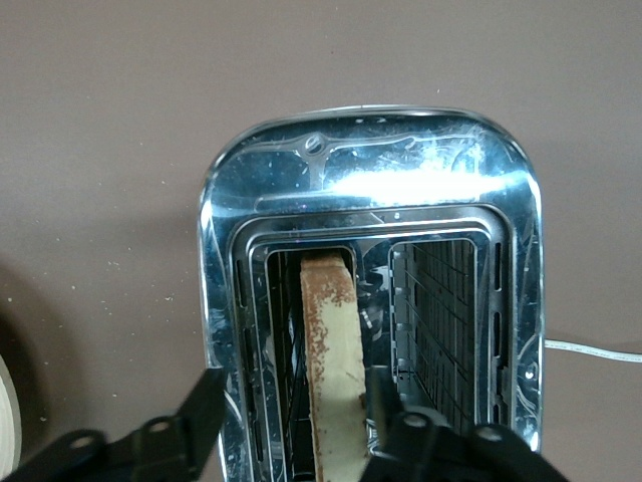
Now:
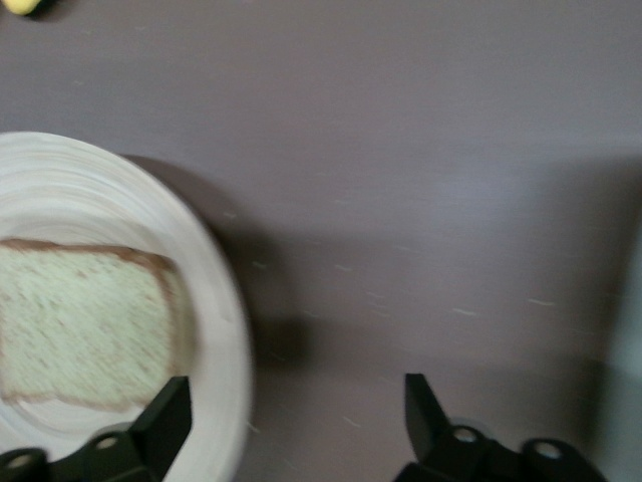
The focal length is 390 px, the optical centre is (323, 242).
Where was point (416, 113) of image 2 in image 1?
[95, 165]
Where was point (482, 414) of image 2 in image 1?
[199, 363]
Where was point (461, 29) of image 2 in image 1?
[110, 97]
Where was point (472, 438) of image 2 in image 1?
on the gripper
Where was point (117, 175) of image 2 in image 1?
out of view
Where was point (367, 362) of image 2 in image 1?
[113, 347]
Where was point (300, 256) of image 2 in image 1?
[43, 285]
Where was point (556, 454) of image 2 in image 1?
on the gripper
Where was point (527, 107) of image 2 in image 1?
[170, 146]
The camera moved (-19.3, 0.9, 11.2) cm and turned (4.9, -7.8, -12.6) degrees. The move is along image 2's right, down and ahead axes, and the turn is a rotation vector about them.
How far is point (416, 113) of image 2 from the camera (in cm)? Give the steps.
Match in image 1: (95, 165)
Lens distortion: small
Corrected for the turn = (95, 165) rotated by (-4.9, 7.8, 12.6) degrees = (181, 164)
Shift in x = 181 - 416 = -235 px
Pixels from centre = 181 - 323 = -142 px
Depth = (focal length * move right - pixels from centre * move ahead) / shift = (390 * (-19.3) - (-142) * 11.2) / (-235) = (-7527 - (-1590.4)) / (-235) = -5936.6 / (-235) = 25.3 cm
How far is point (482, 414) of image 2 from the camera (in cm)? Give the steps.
Match in image 1: (199, 363)
Lens distortion: small
Corrected for the turn = (199, 363) rotated by (-4.9, 7.8, 12.6) degrees = (226, 371)
Shift in x = 226 - 482 = -256 px
Pixels from centre = 226 - 323 = -97 px
Depth = (focal length * move right - pixels from centre * move ahead) / shift = (390 * (-19.3) - (-97) * 11.2) / (-256) = (-7527 - (-1086.4)) / (-256) = -6440.6 / (-256) = 25.2 cm
